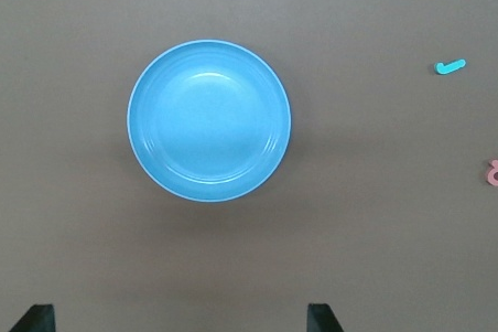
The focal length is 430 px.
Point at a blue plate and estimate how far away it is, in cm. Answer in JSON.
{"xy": [209, 118], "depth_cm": 53.3}
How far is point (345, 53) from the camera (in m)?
0.511
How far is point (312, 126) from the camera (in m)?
0.533
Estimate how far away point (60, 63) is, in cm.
53.5
